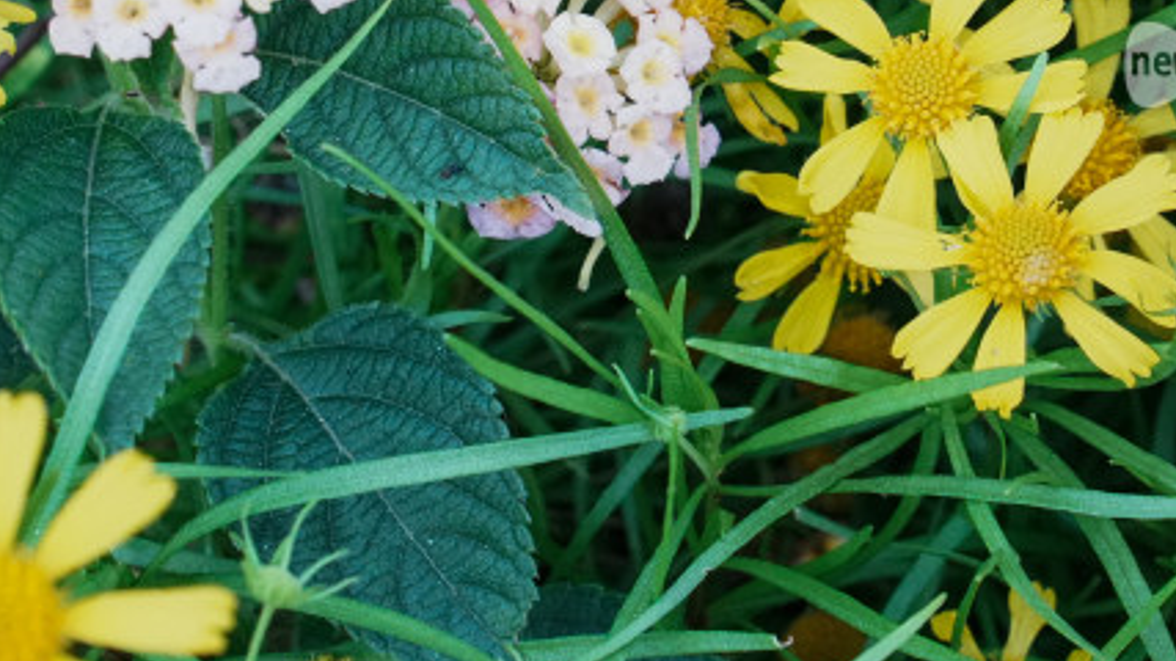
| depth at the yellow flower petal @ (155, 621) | 10.3 inches |
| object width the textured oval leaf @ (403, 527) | 1.3 inches |
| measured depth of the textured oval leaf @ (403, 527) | 12.3 inches |
